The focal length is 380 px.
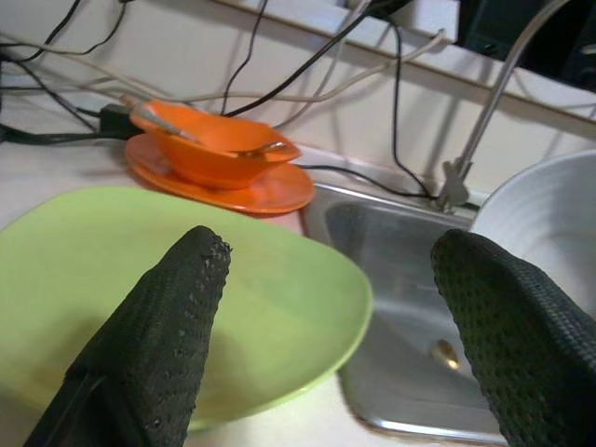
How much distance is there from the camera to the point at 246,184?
410 mm

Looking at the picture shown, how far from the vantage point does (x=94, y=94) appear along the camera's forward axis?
528mm

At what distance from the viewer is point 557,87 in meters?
0.56

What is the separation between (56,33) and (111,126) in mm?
152

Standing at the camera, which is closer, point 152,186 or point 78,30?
point 152,186

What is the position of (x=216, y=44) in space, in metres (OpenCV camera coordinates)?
(-0.120, -0.256, 0.525)

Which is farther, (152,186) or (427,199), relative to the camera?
(427,199)

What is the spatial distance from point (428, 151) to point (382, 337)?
1.501ft

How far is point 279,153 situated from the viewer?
0.38 metres

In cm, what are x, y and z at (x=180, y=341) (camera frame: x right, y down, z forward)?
(-2.2, 2.1, 6.9)

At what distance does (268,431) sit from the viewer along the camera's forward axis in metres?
0.17

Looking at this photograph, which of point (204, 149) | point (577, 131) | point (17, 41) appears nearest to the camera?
point (204, 149)

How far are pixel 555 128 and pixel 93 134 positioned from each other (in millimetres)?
708

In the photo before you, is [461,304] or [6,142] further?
[6,142]

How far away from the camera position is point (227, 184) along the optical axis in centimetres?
39.3

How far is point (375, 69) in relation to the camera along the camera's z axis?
0.50 m

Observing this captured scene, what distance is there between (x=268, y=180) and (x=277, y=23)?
23.3cm

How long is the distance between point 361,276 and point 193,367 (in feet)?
0.71

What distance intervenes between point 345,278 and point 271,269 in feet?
0.19

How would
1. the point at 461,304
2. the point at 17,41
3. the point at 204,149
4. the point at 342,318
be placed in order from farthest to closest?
1. the point at 17,41
2. the point at 204,149
3. the point at 342,318
4. the point at 461,304

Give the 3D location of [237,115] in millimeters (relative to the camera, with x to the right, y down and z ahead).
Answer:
(-97, -165, 565)

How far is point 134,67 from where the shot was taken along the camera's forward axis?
53.0 centimetres

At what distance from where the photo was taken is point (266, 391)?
6.79 inches
